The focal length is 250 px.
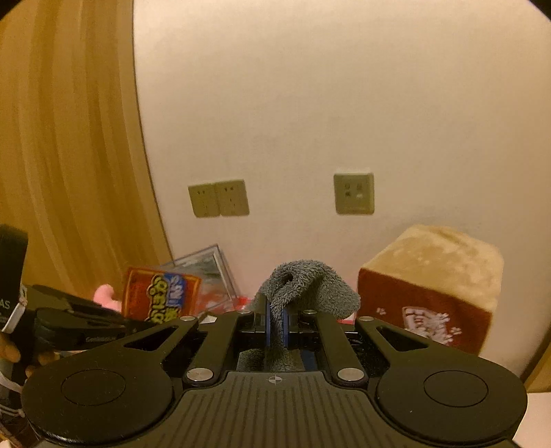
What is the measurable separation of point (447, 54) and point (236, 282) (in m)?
0.777

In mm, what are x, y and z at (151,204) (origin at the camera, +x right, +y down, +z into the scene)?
(-361, -99, 689)

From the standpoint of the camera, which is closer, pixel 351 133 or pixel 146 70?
pixel 351 133

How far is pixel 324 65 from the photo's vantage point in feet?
1.408

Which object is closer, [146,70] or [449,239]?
[449,239]

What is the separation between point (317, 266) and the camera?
0.411 feet

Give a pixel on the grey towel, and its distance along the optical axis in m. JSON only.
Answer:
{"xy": [303, 286], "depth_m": 0.121}

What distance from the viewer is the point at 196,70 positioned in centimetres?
51.5

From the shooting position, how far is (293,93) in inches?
18.69

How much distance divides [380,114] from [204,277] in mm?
561

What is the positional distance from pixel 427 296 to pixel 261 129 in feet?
1.503

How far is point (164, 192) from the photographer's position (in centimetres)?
69.3

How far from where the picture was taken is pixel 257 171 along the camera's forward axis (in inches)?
22.57

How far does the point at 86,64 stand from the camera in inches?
15.82

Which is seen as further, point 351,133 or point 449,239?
point 351,133

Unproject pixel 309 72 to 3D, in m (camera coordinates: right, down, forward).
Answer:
(0.071, -0.338, 0.445)

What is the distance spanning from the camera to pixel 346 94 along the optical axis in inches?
17.32

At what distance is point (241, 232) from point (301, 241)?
157 mm
